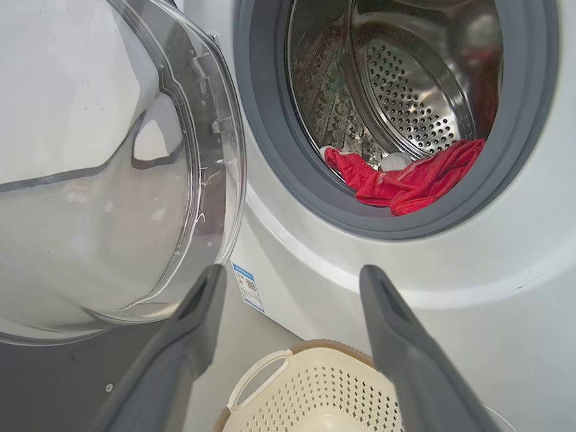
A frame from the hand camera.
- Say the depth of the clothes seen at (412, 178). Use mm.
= 398
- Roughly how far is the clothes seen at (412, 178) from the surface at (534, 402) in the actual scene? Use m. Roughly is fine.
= 0.25
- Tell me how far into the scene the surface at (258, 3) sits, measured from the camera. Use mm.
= 351
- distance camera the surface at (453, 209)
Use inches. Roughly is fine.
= 12
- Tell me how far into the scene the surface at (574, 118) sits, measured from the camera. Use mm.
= 215
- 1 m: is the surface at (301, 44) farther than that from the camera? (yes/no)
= no
